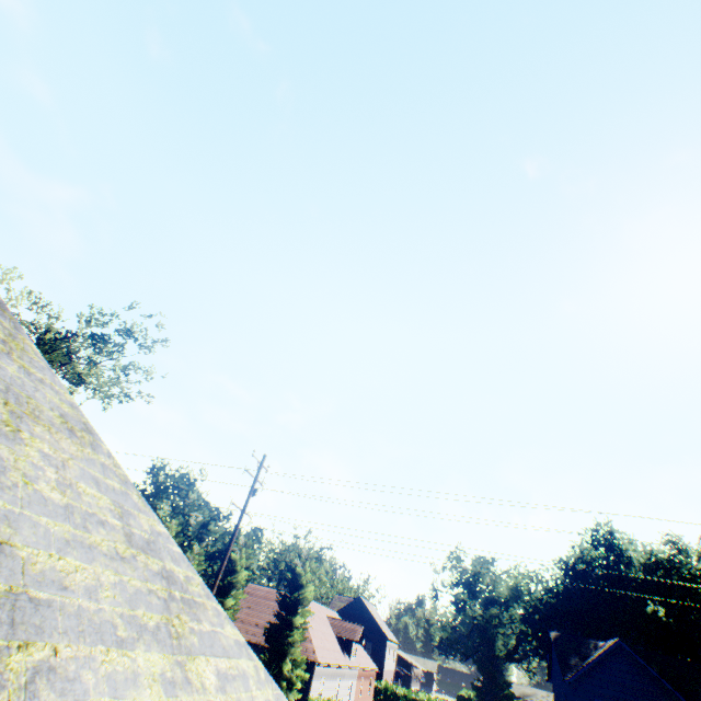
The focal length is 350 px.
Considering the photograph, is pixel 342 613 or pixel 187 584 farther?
pixel 342 613

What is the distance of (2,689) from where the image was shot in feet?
6.23

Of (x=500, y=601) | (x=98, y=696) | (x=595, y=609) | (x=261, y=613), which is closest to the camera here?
(x=98, y=696)

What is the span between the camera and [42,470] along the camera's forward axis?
11.0ft

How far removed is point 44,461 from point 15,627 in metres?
1.72

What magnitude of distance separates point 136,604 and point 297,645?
103ft

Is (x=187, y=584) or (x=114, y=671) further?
(x=187, y=584)

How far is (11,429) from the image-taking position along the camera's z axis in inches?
132

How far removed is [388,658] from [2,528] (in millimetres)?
68065

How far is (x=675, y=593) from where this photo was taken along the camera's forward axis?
5341 centimetres

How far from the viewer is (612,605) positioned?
4881cm

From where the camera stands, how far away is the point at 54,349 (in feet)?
79.6

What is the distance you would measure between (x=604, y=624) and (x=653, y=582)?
32.9 feet

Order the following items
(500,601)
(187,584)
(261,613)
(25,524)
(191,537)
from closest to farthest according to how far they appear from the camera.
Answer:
(25,524) → (187,584) → (261,613) → (191,537) → (500,601)

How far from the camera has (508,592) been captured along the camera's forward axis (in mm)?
71438

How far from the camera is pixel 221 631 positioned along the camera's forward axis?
426 centimetres

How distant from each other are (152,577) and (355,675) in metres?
46.7

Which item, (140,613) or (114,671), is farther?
(140,613)

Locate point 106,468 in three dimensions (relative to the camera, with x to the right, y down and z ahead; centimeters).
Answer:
(-310, 150, 445)

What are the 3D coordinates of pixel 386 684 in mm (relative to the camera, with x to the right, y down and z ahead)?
(4704, 44069, 46312)

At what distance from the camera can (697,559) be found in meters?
46.0

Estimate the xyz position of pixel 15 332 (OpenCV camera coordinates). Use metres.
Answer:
(-4.53, -0.24, 4.75)

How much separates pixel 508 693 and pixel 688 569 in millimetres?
46322
